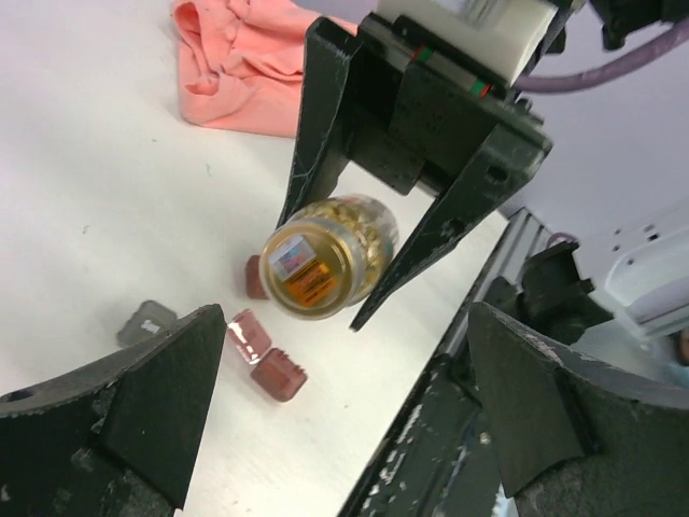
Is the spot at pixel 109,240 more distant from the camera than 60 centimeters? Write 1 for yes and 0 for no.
0
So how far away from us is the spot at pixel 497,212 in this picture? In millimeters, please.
Around 680 millimeters.
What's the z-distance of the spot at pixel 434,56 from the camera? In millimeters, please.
Around 152 millimeters.
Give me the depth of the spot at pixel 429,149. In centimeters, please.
Roughly 18.6 centimeters.
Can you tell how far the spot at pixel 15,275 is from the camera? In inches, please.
11.8 inches from the camera.
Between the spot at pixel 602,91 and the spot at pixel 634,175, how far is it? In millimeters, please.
Roughly 135 millimeters in a straight line.
